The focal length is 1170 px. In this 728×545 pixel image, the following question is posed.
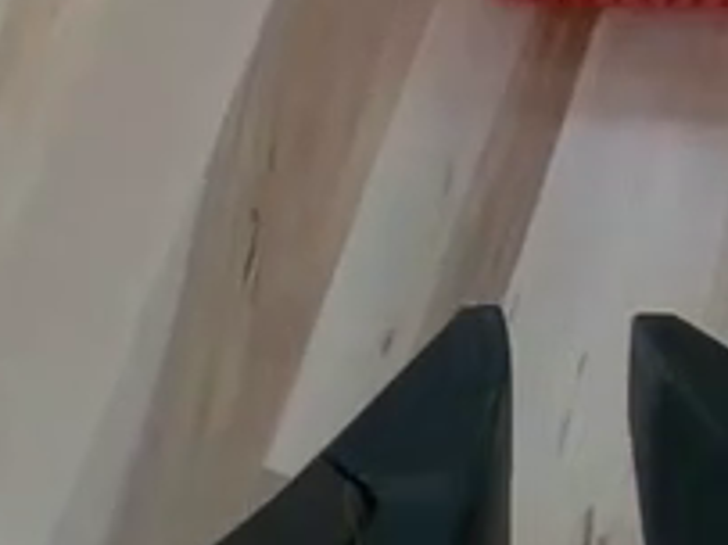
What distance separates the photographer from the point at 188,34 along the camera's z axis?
32.4 cm

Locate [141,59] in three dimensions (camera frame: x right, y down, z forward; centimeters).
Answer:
(-6.1, -5.9, 32.4)

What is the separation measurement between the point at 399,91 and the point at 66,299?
0.339ft

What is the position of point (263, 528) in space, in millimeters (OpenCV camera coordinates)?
(-6, 15, 69)

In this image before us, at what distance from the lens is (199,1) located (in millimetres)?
326

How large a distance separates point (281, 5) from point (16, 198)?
0.291ft

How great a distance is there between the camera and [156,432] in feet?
0.989

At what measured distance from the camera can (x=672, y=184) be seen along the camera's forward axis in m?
0.299

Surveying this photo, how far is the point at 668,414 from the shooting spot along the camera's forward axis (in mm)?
89

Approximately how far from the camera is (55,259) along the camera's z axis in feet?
1.031

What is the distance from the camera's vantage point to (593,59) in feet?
1.011

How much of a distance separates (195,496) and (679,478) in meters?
0.223

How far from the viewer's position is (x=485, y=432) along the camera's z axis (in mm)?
81

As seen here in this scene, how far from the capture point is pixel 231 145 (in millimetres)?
315

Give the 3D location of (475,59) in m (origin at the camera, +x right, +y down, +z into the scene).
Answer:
(0.031, -0.058, 0.312)

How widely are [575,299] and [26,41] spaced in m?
0.168
